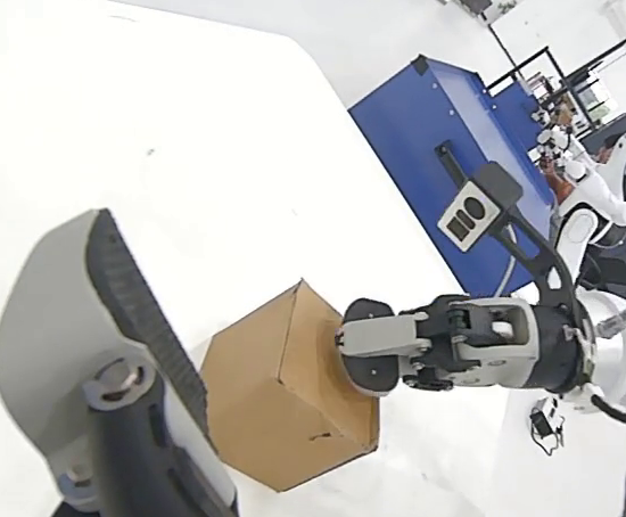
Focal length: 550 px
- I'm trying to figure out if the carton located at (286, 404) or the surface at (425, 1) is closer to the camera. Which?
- The carton located at (286, 404).
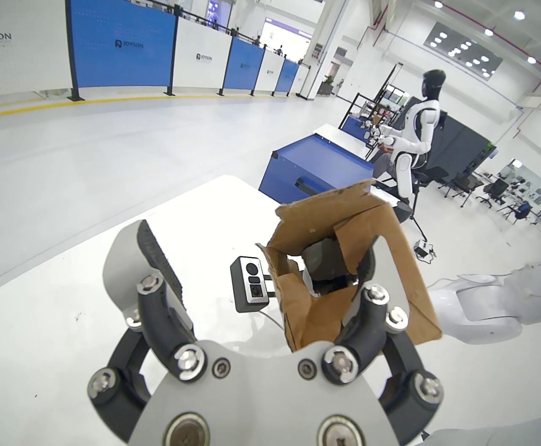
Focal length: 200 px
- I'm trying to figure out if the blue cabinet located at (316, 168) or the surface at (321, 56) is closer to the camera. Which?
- The blue cabinet located at (316, 168).
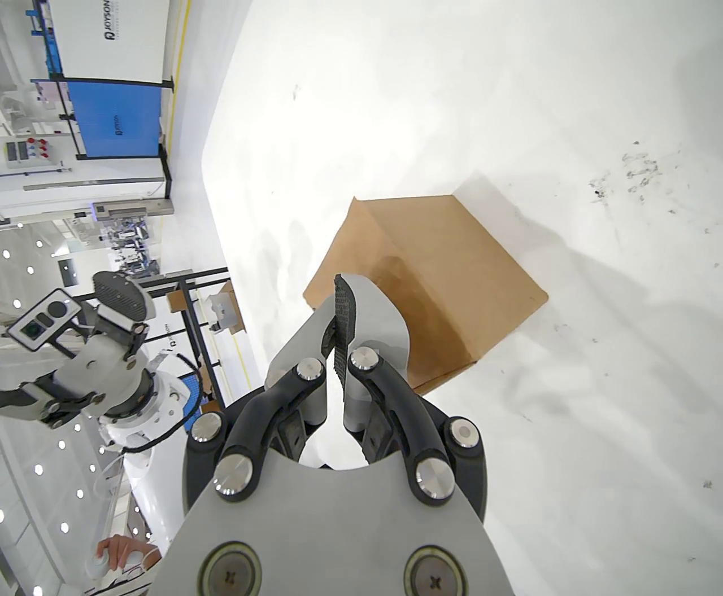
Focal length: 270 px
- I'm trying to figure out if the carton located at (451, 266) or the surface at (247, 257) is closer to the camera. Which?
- The carton located at (451, 266).
